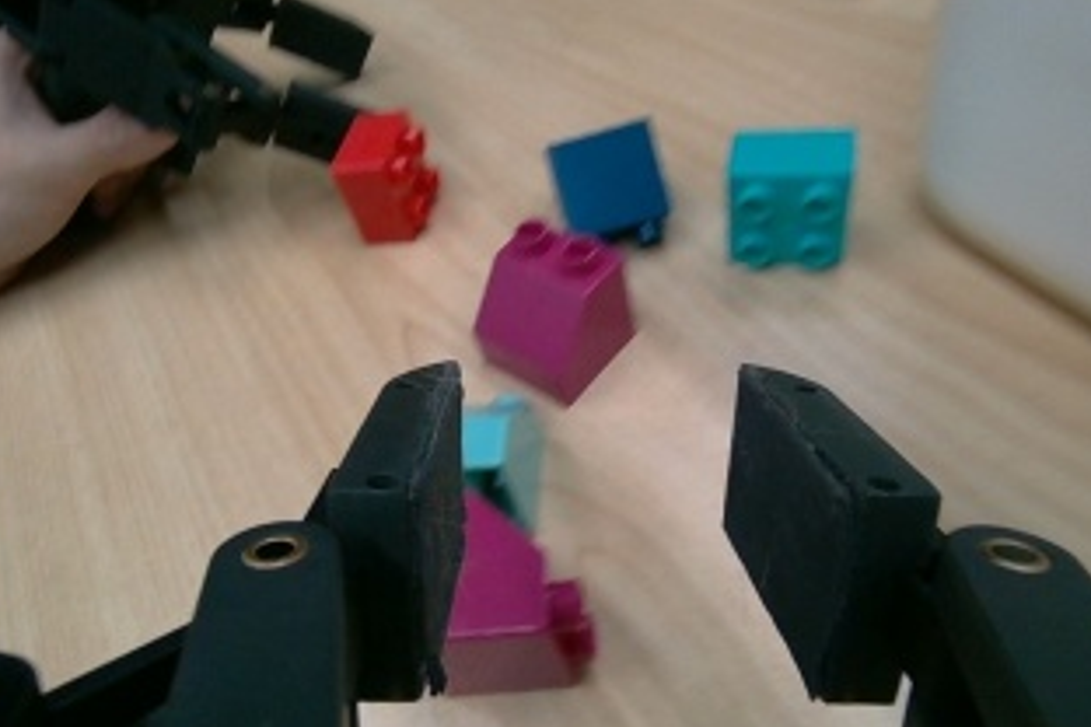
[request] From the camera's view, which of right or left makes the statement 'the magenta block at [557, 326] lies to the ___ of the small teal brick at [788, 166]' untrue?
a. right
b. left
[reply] a
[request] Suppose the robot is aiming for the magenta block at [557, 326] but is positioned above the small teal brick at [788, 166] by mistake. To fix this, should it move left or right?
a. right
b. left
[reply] b
